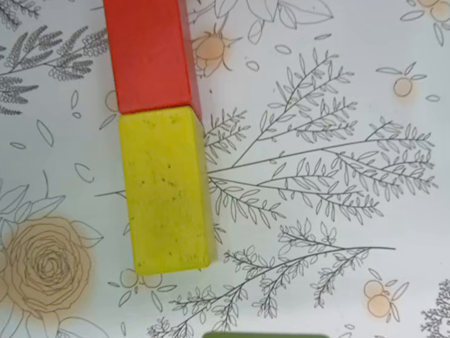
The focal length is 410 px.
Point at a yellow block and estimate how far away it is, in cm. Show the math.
Position in the image: (162, 136)
Edge pixels: (126, 194), (207, 185)
Apparent span = √((207 − 126)² + (194 − 185)²) = 81 px
Real span ≈ 3.2 cm
Depth = focal length × real span ÷ apparent span = 410 × 3.2 ÷ 81 = 16.2 cm
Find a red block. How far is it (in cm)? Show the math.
Position in the image: (153, 65)
Edge pixels: (108, 41), (188, 29)
Apparent span = √((188 − 108)² + (41 − 29)²) = 81 px
Real span ≈ 3.1 cm
Depth = focal length × real span ÷ apparent span = 410 × 3.1 ÷ 81 = 15.7 cm
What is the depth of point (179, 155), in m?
0.158
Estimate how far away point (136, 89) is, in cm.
15.9
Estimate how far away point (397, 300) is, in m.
0.187
